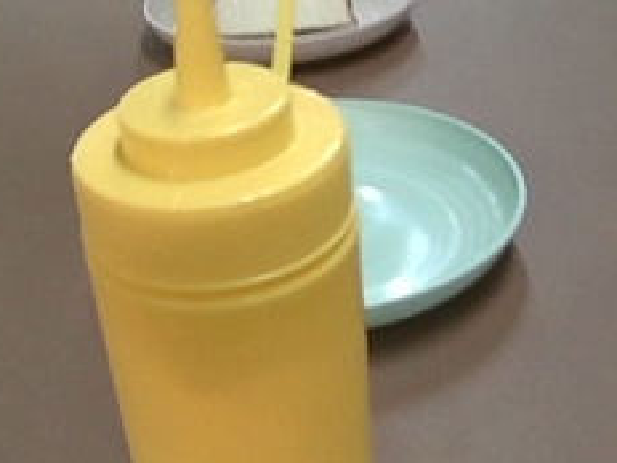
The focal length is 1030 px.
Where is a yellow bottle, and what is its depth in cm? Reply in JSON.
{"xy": [227, 373], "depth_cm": 22.3}
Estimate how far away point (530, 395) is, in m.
0.387
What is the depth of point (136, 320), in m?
0.221
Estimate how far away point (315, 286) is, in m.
0.221
